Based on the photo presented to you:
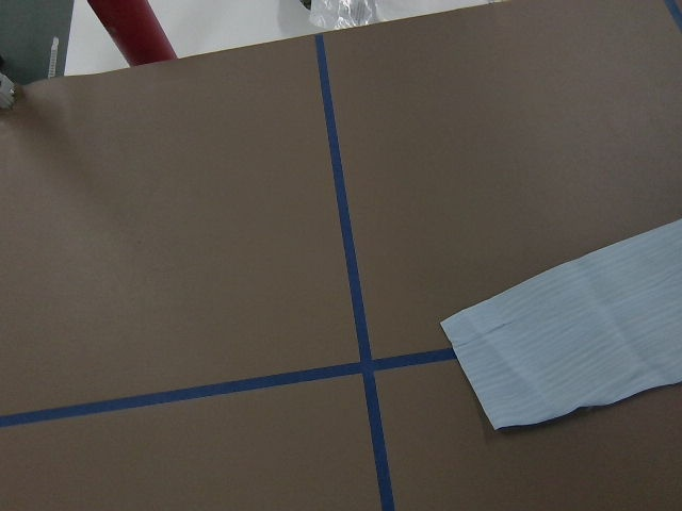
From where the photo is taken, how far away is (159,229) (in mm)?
509

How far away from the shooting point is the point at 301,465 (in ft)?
1.337

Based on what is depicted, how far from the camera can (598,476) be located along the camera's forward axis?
382mm

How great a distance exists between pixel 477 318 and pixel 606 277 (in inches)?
4.74

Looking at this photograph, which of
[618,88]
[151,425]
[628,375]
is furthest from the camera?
[618,88]

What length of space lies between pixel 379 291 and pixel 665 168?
0.986 feet

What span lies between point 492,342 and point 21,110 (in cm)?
59.8

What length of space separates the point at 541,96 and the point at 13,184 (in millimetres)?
585

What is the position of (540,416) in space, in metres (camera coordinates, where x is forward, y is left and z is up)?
(0.399, -0.160, -0.128)

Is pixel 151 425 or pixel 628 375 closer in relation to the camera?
pixel 628 375

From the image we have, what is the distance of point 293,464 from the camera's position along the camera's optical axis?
40.9cm

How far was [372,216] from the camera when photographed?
19.25 inches

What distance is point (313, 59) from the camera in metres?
0.575

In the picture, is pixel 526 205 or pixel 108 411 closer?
pixel 108 411

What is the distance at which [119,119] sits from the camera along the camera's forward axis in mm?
571

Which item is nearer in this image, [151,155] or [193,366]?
[193,366]

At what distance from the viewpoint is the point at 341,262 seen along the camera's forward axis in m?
0.473

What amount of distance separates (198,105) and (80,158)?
0.144 meters

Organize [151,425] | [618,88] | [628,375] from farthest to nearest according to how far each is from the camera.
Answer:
[618,88] > [151,425] > [628,375]

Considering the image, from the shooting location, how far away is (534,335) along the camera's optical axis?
0.426 meters

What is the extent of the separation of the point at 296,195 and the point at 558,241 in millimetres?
256

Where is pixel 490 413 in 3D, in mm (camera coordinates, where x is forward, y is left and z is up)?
(405, -122, -127)

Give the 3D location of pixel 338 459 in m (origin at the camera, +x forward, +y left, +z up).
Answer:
(0.406, 0.003, -0.165)
